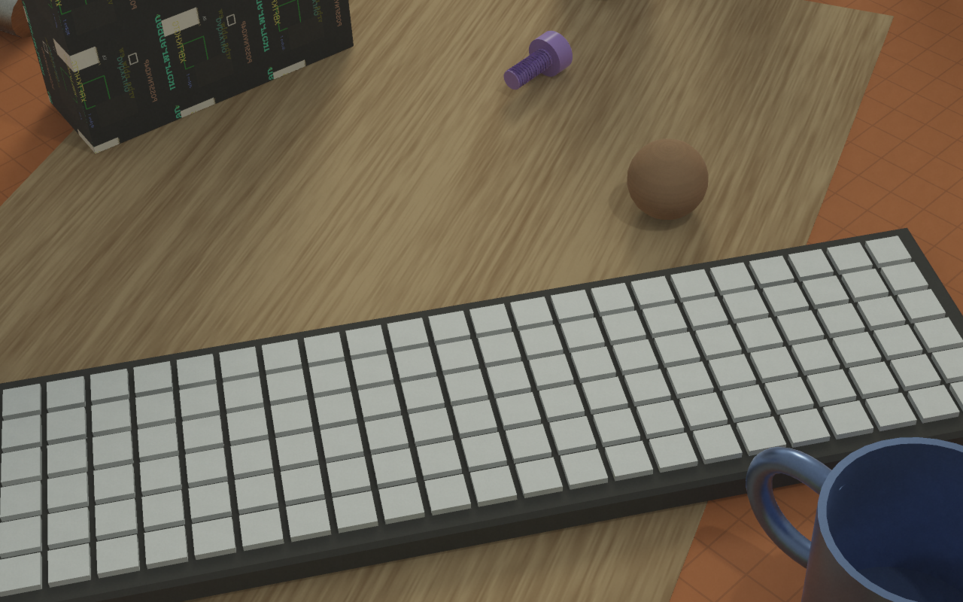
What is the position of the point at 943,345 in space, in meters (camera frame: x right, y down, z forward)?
(0.202, 0.019, 0.684)

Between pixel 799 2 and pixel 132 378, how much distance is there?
1.499 feet

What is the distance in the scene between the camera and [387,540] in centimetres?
62.2

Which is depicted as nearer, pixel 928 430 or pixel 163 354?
pixel 928 430

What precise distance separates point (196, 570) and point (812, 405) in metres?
0.26

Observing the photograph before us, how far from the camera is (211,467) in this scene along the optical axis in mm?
649

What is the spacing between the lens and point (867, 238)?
0.74 metres

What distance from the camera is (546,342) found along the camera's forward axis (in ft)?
2.28

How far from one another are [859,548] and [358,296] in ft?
0.88

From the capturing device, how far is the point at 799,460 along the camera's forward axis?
0.57 metres

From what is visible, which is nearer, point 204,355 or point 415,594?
point 415,594

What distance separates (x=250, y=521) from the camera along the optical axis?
0.63m

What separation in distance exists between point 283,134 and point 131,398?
0.21 meters

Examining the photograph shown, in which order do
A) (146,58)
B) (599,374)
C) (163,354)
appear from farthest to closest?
(146,58) > (163,354) > (599,374)

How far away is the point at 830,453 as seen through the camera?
0.65 m

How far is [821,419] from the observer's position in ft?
2.15

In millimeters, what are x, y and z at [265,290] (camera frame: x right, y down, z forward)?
(-104, -5, 752)
